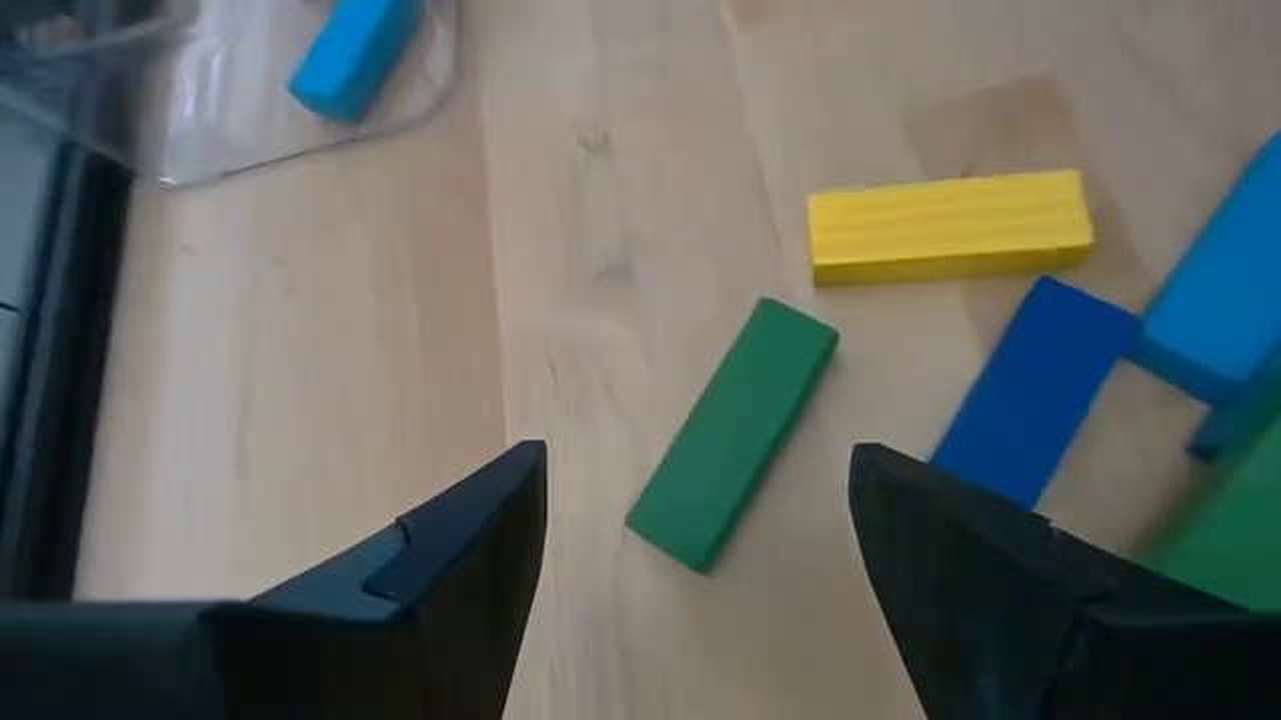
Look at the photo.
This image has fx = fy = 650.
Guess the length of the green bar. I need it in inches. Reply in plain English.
The length of the green bar is about 2.9 in.
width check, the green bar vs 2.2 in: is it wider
No.
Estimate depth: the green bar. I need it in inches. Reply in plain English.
The depth at the green bar is 6.8 in.
